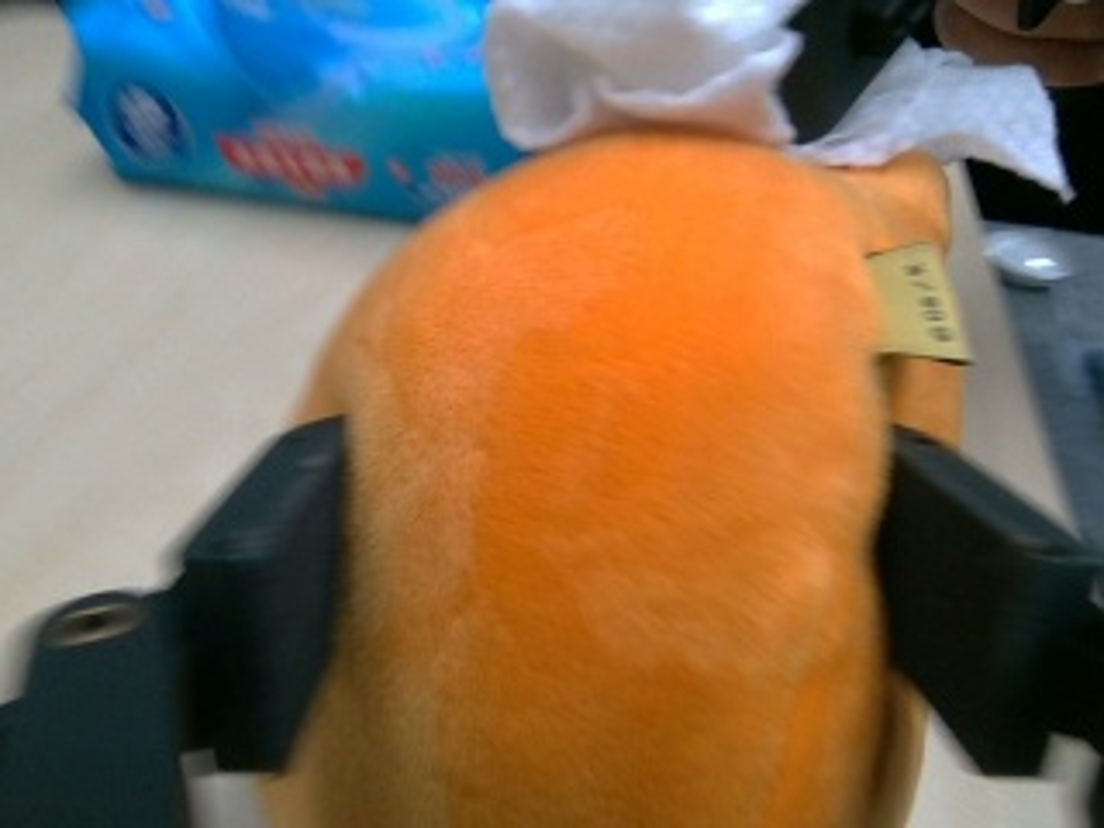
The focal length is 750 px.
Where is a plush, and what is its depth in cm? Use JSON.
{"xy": [615, 388], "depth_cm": 7.8}
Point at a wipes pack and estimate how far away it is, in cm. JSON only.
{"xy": [305, 101], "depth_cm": 27.6}
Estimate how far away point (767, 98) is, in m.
0.10
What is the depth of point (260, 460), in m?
0.08
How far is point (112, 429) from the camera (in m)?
0.22
